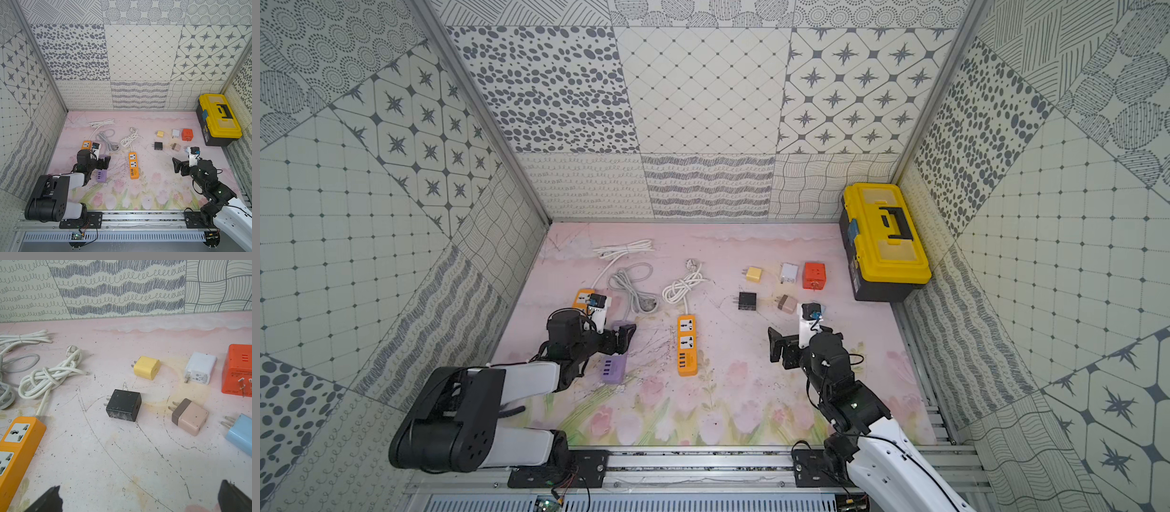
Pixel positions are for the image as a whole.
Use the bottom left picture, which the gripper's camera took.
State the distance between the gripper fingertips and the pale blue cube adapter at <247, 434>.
201 millimeters.
